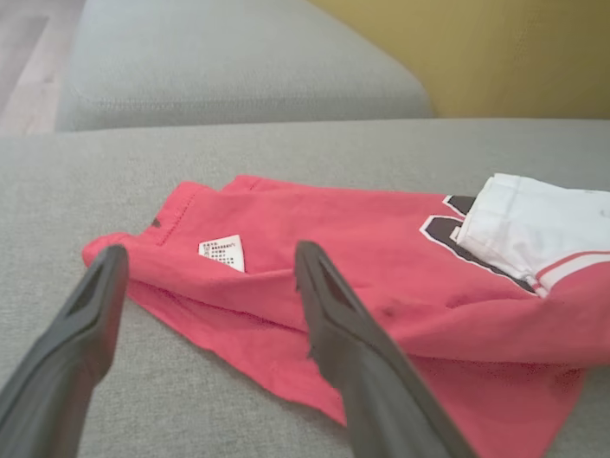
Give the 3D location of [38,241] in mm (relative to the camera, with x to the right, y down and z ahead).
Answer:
(-162, 8, 232)

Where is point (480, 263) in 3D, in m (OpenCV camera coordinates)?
(0.099, 0.020, 0.270)

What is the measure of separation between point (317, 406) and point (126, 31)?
0.682 metres

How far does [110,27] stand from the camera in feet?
2.201

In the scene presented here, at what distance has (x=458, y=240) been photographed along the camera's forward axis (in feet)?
0.913

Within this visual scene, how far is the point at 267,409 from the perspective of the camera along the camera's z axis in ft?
0.617

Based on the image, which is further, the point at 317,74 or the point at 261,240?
the point at 317,74

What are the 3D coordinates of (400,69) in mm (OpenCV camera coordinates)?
(151, -259, 727)

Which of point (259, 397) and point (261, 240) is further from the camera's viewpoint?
point (261, 240)

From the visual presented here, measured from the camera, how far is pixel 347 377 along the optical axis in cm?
8.2

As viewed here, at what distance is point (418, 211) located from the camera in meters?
0.302

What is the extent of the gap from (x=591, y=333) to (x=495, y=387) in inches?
1.75

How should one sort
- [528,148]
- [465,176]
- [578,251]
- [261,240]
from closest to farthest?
[261,240] → [578,251] → [465,176] → [528,148]

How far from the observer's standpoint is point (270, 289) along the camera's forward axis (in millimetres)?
208

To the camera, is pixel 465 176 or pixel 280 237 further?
pixel 465 176

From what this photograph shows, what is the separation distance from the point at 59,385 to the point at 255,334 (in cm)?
14.9

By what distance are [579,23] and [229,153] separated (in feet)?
1.734

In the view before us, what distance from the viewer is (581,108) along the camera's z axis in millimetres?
710

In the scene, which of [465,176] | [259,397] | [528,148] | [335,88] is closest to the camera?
[259,397]

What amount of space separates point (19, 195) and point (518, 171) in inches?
15.80

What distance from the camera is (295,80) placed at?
607mm

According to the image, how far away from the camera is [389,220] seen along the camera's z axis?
0.288 m

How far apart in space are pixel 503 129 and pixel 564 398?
0.344 meters
